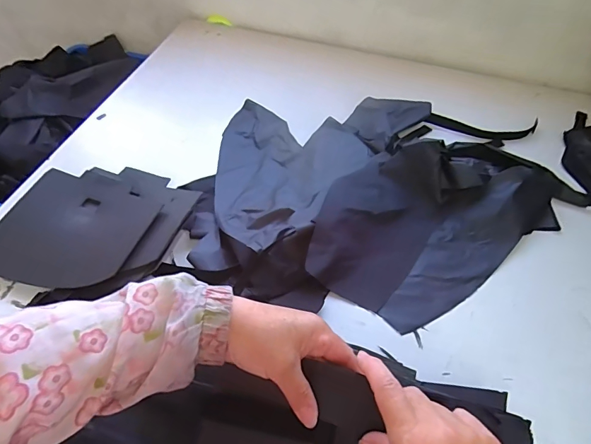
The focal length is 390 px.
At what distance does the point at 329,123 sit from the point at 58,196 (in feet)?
1.559

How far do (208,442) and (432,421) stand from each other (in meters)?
0.194

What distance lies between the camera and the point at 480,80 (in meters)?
0.877

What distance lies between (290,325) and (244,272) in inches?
9.30

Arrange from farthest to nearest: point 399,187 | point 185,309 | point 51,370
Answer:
1. point 399,187
2. point 185,309
3. point 51,370

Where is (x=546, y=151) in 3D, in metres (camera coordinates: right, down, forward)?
(0.463, -0.130, 0.726)

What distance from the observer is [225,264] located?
559 mm

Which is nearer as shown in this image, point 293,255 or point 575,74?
point 293,255

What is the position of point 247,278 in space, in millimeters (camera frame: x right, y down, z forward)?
(-67, 80, 553)

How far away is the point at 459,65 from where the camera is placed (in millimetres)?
880

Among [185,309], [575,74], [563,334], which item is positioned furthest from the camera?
[575,74]

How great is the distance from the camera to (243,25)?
0.976 m

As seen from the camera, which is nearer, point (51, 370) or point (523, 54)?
point (51, 370)

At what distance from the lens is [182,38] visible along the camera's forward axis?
2.955 ft

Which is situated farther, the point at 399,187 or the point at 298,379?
the point at 399,187

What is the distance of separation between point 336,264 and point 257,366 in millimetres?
276

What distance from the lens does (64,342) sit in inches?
10.22

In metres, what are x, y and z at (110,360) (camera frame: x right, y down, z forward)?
(-0.126, 0.094, 0.268)

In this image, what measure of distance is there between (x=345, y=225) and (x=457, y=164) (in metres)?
0.211

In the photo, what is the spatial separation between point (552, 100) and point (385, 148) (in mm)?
417

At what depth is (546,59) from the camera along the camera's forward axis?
803 millimetres

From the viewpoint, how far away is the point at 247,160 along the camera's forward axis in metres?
0.702

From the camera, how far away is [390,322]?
53.7 cm
